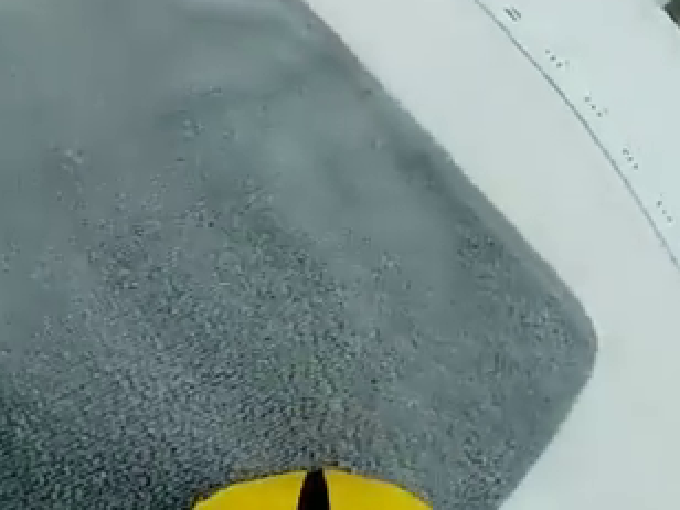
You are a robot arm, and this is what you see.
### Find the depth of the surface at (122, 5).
0.154 metres

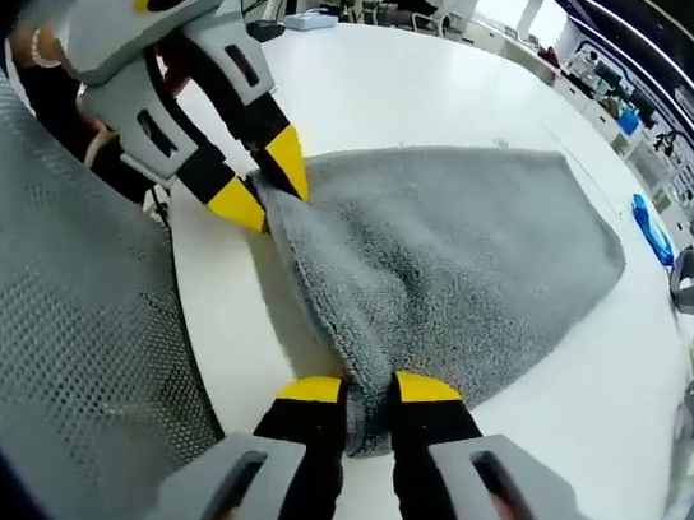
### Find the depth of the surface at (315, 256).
0.133 metres

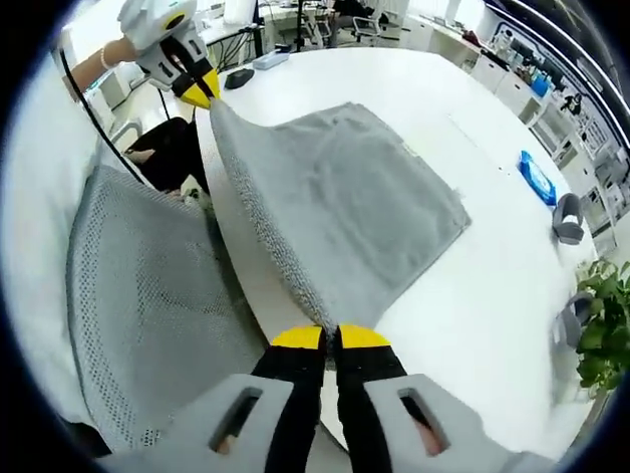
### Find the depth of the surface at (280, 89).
0.417 metres

